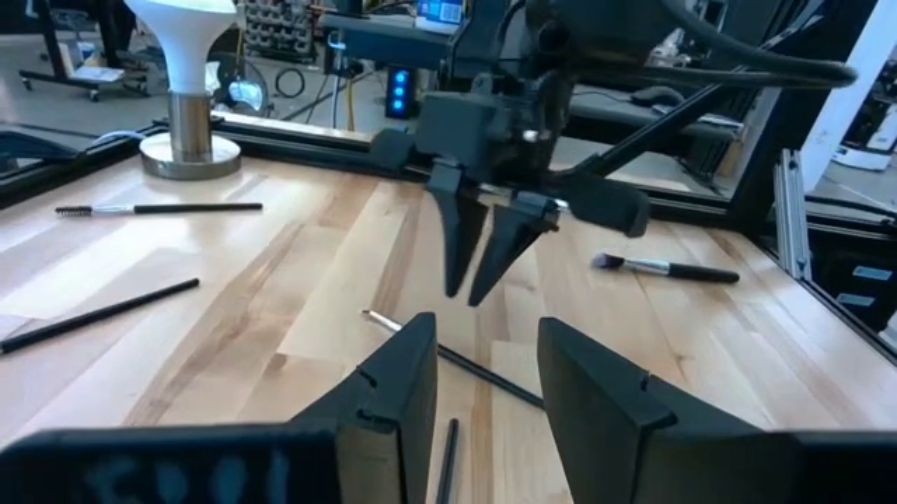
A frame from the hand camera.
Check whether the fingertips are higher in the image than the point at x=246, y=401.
Yes.
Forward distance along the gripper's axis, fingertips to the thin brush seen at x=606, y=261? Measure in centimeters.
30.1 cm along the approach axis.
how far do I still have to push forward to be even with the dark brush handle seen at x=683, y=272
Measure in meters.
Looks like 0.302 m.
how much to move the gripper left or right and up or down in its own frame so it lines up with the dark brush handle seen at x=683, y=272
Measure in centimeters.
Move 20.8 cm to the right and 10.5 cm down.
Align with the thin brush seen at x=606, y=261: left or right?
Easy: right.
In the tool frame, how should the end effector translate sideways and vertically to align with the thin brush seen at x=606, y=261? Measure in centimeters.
In gripper coordinates, pointing the fingers straight at the thin brush seen at x=606, y=261 calls for a shift of 13.2 cm to the right and 9.4 cm down.
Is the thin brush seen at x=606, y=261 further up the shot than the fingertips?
Yes.
